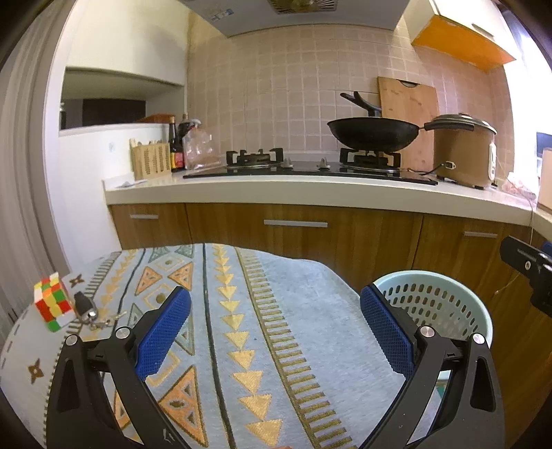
(1) 0.3 m — is the spot at pixel column 427, row 259 closer than that to the camera? (Y/N)
Solution: N
(2) Along the viewing direction, how far away is the spot at pixel column 258, row 64? Answer in a sentence.
Solution: The photo places the spot at pixel column 258, row 64 at a depth of 0.802 m.
(3) which of the spot at pixel column 120, row 130 and the spot at pixel column 155, row 87 does the camera see from farther away
Answer in a sentence.
Solution: Between the spot at pixel column 155, row 87 and the spot at pixel column 120, row 130, the one that lies farther from the camera is the spot at pixel column 155, row 87.
(4) What's the camera's distance to the spot at pixel column 142, row 235? Answer in a sentence.
Solution: From where the picture was taken, the spot at pixel column 142, row 235 is about 0.605 m away.
